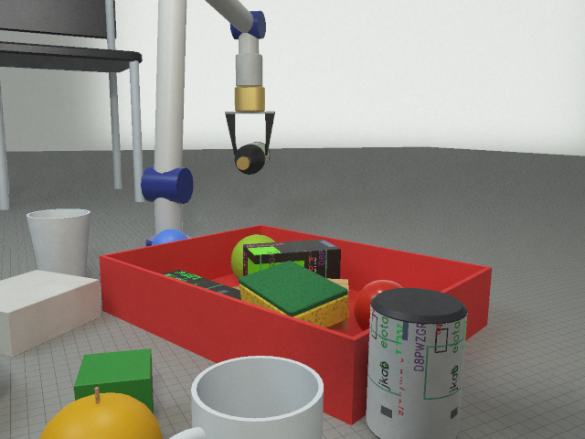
Given the box at (44, 308) and the point at (18, 213), return the one closer to the camera.
The box at (44, 308)
The can at (415, 364) is how far from the camera?
37.9 cm
What's the distance to the cup at (60, 240) from the camera position?
74.9 cm
